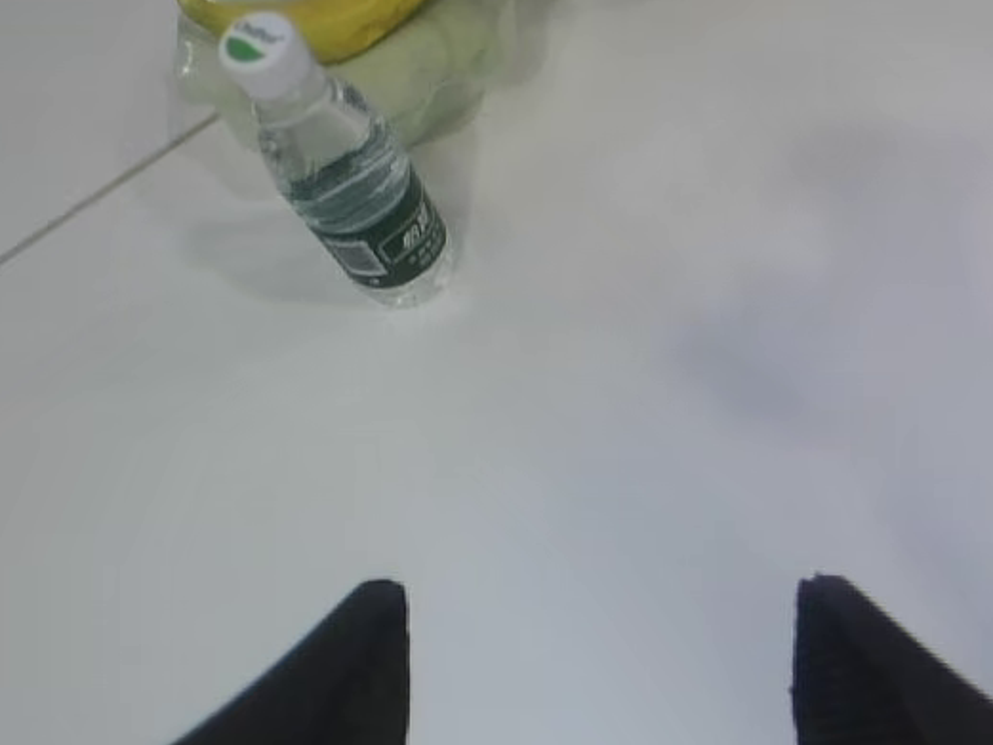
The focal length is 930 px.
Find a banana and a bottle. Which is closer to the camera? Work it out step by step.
Banana: at (342, 18), depth ≈ 56.6 cm
Bottle: at (342, 170), depth ≈ 41.9 cm
Compare the depths: 41.9 < 56.6
Closer to the camera: bottle
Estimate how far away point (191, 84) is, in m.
0.565
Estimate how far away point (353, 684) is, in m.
0.096
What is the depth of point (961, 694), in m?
0.089
